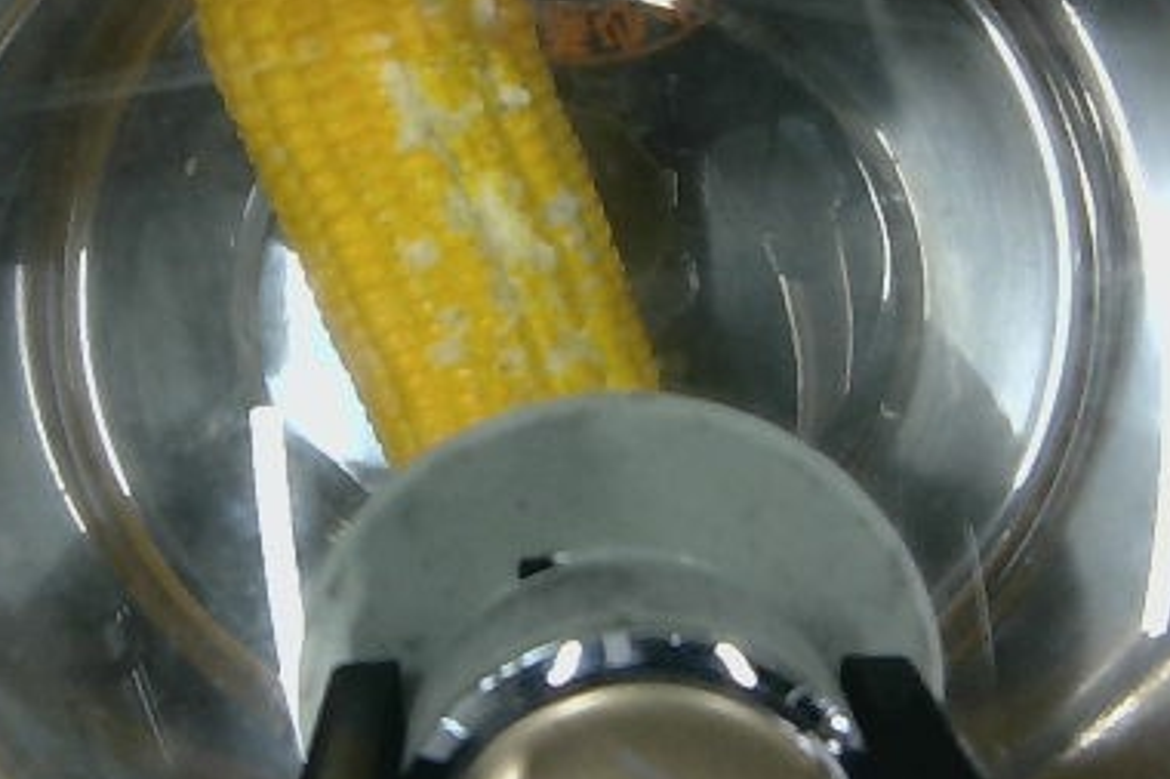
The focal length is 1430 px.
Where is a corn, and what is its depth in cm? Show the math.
Position in the image: (380, 75)
Endpoints: (274, 208), (561, 105)
Apparent size = sqrt((561 - 274)^2 + (208 - 105)^2) = 305 px
Physical size: about 4.9 cm
Depth = focal length * physical size / apparent size = 1430 * 4.9 / 305 = 23.0 cm
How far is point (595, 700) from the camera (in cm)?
12.5
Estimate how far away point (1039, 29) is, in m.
0.237
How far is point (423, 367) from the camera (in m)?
0.225
